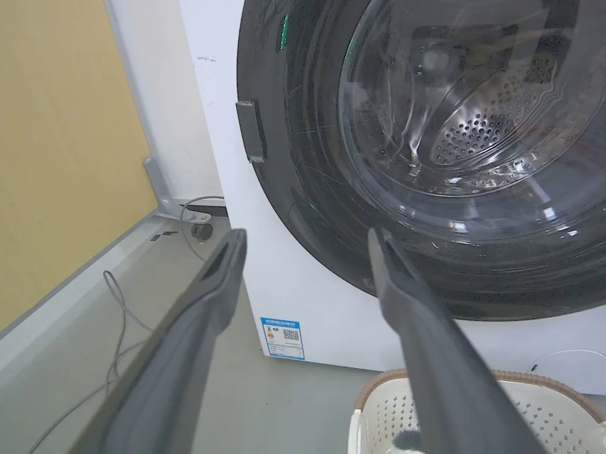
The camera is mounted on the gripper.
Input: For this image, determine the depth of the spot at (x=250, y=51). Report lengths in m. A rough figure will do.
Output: 0.27 m
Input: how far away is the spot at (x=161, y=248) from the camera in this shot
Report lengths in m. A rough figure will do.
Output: 1.00 m
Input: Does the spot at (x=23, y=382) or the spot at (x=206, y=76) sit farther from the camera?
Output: the spot at (x=23, y=382)
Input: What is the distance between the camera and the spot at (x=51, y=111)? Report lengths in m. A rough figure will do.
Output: 0.70 m
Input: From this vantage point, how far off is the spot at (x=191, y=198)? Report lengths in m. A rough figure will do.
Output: 1.10 m
